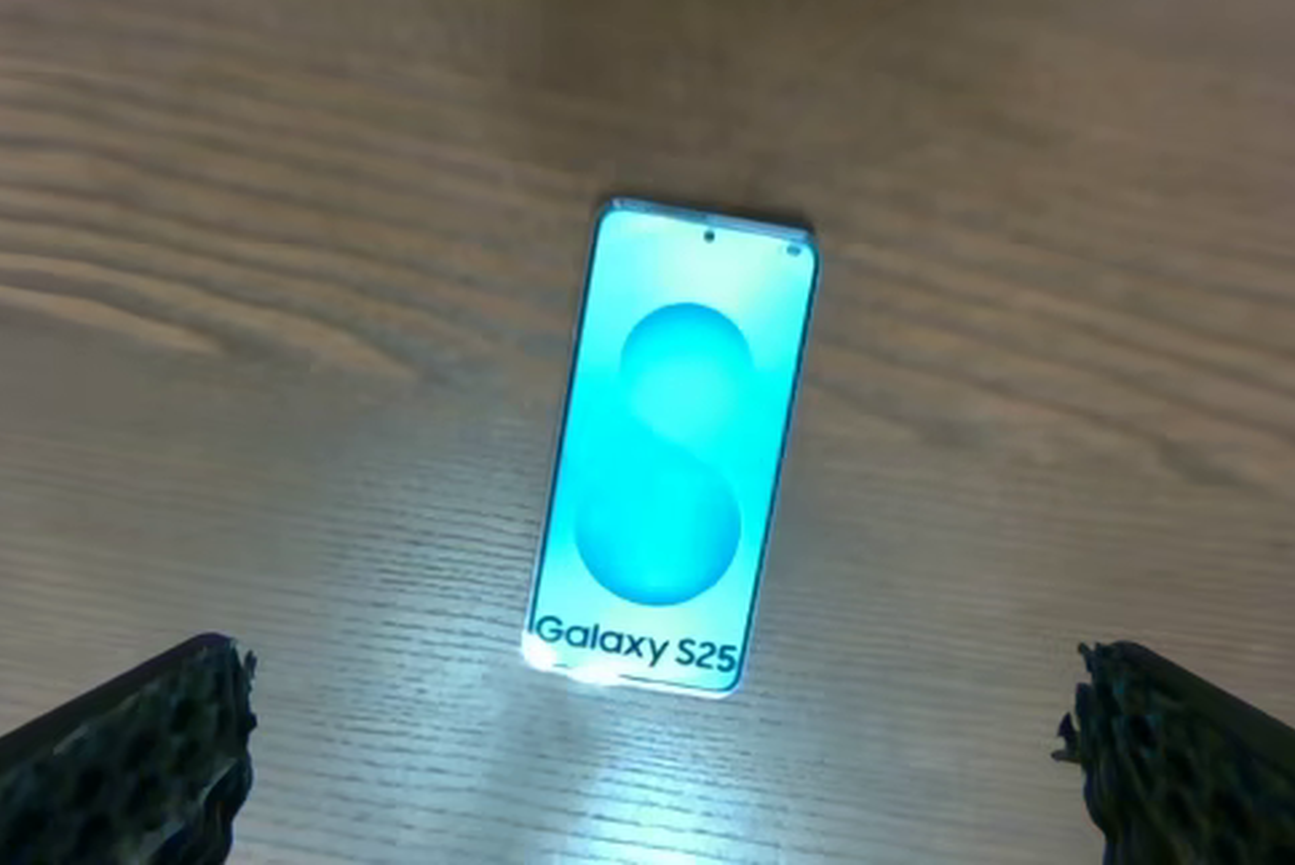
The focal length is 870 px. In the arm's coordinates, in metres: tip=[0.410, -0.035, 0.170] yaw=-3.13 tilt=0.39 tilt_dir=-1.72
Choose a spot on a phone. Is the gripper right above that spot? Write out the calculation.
Phone: at (702, 277)
Spot straight below the gripper: (618, 456)
Gap right in the image ≈ 0.025 m
Gap up in the image ≈ 0.055 m
Image right, in the arm's axes = (cos(yaw), sin(yaw)) = (cos(-3.13), sin(-3.13)) = (-1.000, -0.012)
Image up, in the arm's axes = (-sin(yaw), cos(yaw)) = (0.012, -1.000)
Move = gap right · image right + gap up · image up = 0.025 · (-1.000, -0.012) + 0.055 · (0.012, -1.000) = (-0.024, -0.055) m
Goal = tip + move = (0.410, -0.035) + (-0.024, -0.055) = (0.386, -0.090) m
Length of the move = √((-0.024)² + (-0.055)²) = 0.060 m
Lined up (within 0.02 m)? 0.060 ≥ 0.02, so no
